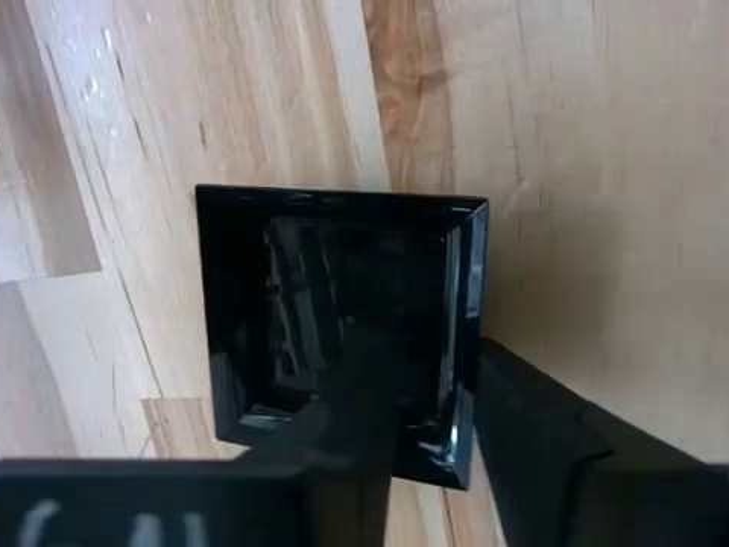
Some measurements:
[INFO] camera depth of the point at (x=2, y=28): 13.4 cm
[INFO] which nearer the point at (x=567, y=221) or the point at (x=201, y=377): the point at (x=567, y=221)
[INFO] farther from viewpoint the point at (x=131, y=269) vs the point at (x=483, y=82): the point at (x=131, y=269)
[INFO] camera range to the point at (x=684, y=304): 9.6 cm
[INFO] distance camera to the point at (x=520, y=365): 8.9 cm
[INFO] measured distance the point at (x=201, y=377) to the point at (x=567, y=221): 10.5 cm
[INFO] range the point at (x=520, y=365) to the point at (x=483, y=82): 5.7 cm
